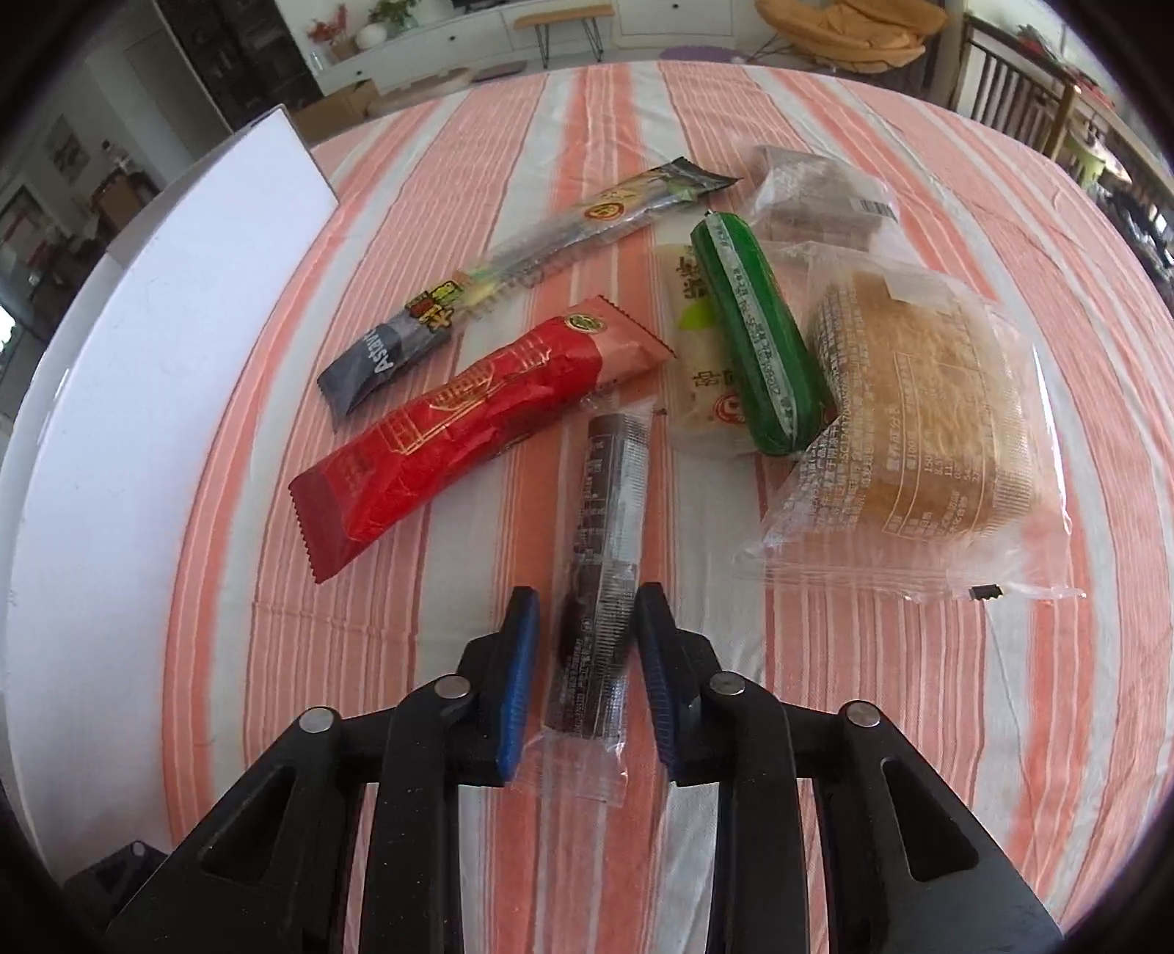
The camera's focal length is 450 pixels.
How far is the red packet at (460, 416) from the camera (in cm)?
14.0
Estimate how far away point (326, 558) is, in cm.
12.1
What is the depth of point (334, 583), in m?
0.145
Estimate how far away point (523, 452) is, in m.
0.151
